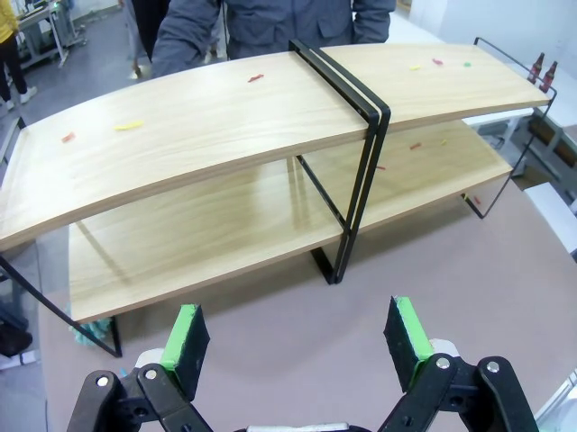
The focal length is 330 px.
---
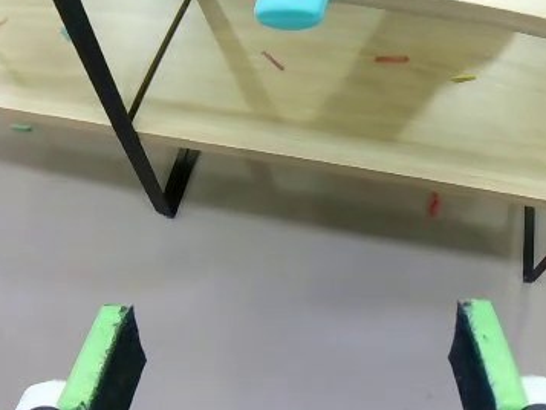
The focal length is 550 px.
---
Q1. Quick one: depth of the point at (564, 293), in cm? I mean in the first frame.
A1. 55.6cm

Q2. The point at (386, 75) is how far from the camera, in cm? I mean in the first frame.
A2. 38.3cm

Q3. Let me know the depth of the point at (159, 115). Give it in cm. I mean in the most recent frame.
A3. 47.2cm

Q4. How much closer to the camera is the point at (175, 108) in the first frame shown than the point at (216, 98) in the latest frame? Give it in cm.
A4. 14.9cm

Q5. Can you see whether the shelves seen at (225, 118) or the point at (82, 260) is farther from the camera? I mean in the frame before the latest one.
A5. the point at (82, 260)

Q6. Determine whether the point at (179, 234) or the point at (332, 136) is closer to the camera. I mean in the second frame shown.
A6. the point at (332, 136)

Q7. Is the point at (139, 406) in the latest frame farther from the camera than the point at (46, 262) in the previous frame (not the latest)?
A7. no

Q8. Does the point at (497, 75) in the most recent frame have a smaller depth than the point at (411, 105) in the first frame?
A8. no

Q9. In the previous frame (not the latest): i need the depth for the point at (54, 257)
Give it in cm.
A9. 137.7cm

